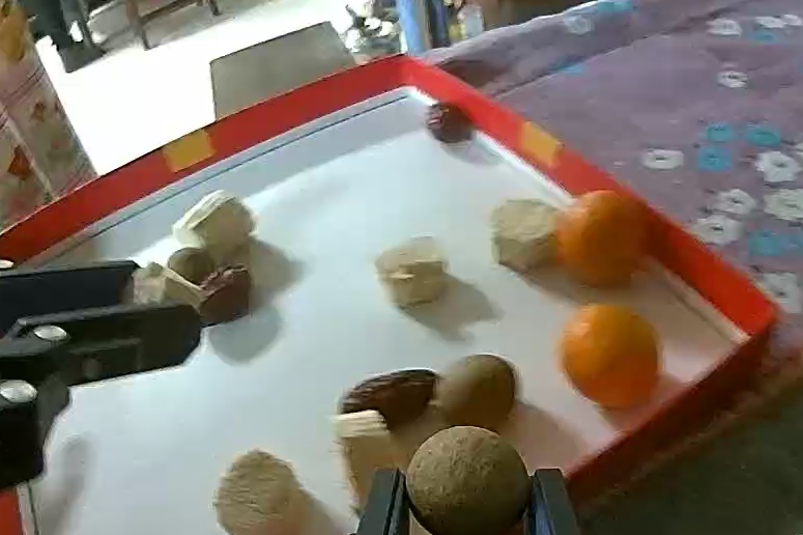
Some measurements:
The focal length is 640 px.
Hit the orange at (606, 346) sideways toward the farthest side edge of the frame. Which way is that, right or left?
Left

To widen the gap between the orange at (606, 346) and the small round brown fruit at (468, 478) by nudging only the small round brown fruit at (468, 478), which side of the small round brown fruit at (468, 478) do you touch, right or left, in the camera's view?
Right

